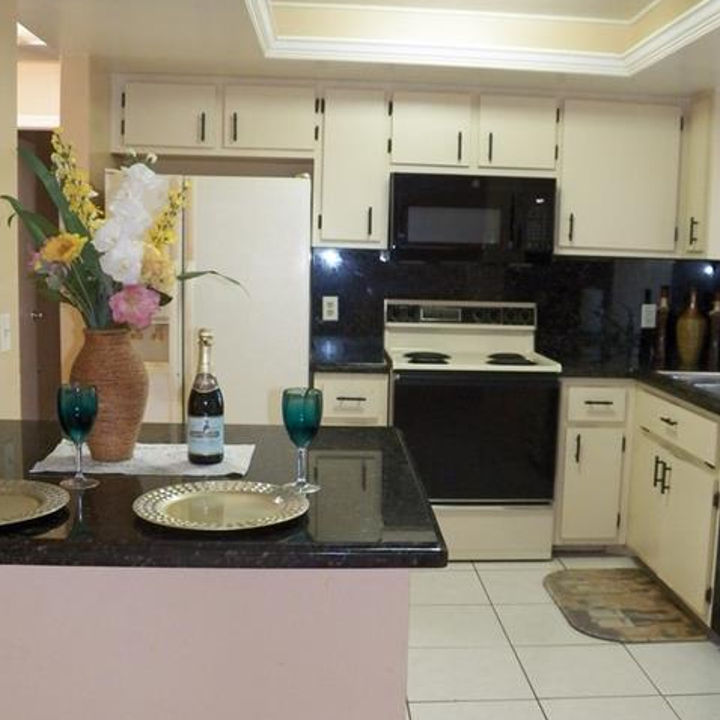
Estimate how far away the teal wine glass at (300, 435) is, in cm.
194.7
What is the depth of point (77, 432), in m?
1.933
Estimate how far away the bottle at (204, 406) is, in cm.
221.3
